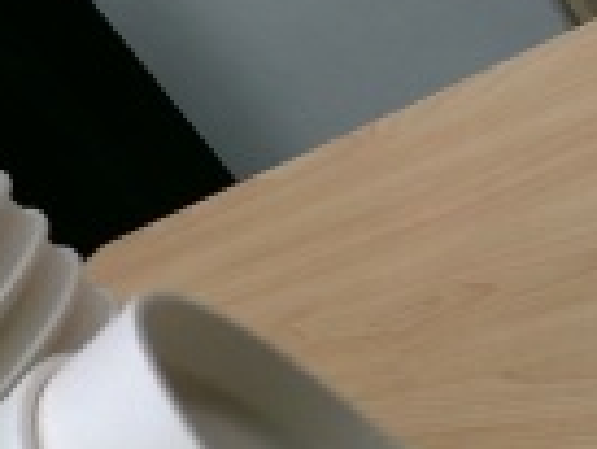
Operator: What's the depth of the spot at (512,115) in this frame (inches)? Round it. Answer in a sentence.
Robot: The camera depth at the spot at (512,115) is 19 in.
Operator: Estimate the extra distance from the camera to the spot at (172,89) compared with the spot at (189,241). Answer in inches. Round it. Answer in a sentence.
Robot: Seen from the camera, the spot at (172,89) lies further off than the spot at (189,241) by about 54 in.
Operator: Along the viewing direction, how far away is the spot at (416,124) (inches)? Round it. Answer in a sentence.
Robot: The z-distance from the camera to the spot at (416,124) is 22 in.
